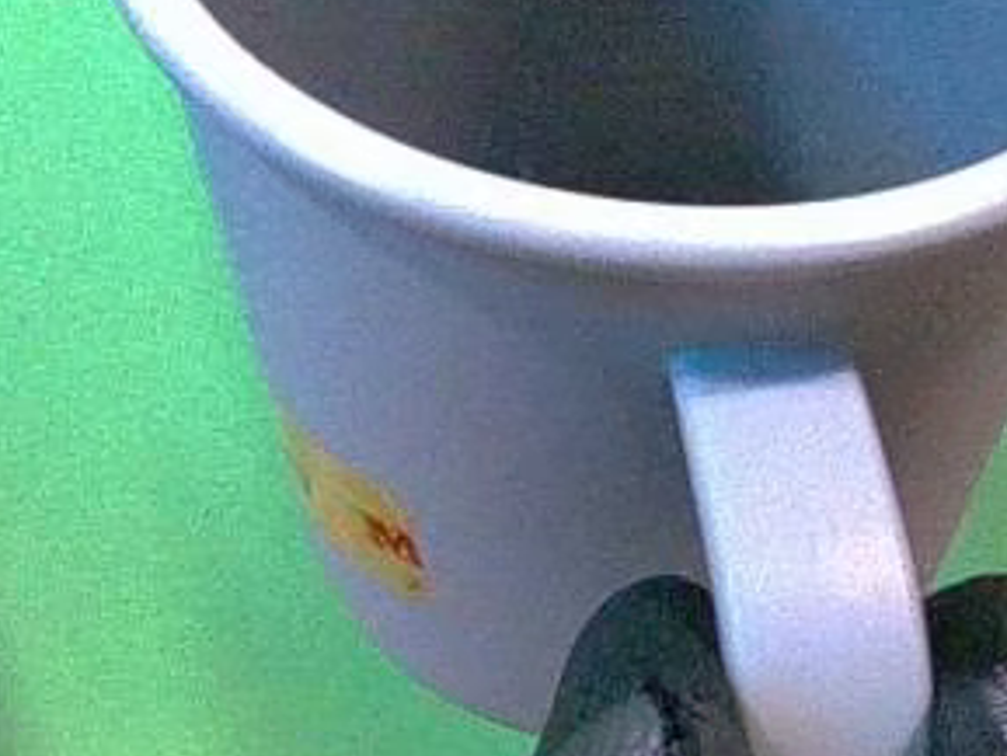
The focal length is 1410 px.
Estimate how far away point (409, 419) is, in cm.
10.4
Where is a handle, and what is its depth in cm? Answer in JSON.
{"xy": [810, 562], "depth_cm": 7.8}
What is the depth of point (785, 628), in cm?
7.6
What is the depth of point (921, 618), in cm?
7.8
